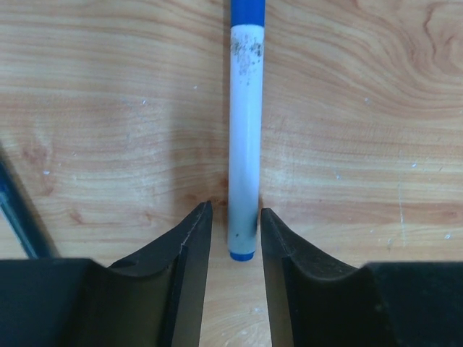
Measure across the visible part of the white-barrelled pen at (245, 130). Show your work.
Real size: about 1.5 cm
Edge pixels: (229, 130), (260, 130)
Size in pixels = 260 - 229 = 31 px
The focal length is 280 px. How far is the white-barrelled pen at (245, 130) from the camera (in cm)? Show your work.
Depth = focal length * real size / size in pixels = 280 * 1.5 / 31 = 13.5 cm
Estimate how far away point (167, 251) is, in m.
0.085
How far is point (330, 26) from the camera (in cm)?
13.5
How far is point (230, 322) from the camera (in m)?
0.172
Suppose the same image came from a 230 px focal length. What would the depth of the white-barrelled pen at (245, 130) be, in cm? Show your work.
Depth = focal length * real size / size in pixels = 230 * 1.5 / 31 = 11.1 cm
